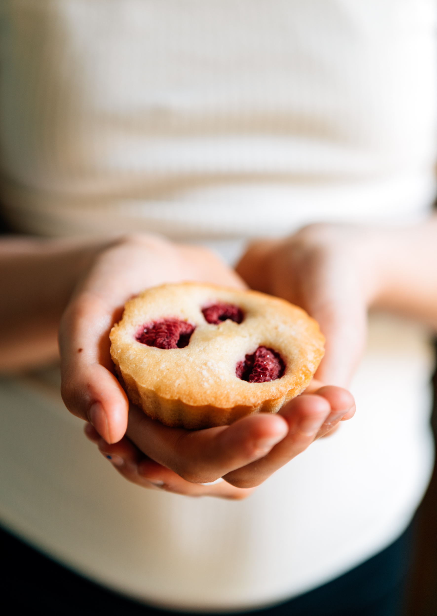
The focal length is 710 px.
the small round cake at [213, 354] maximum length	8 centimeters
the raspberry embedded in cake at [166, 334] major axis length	2 centimeters
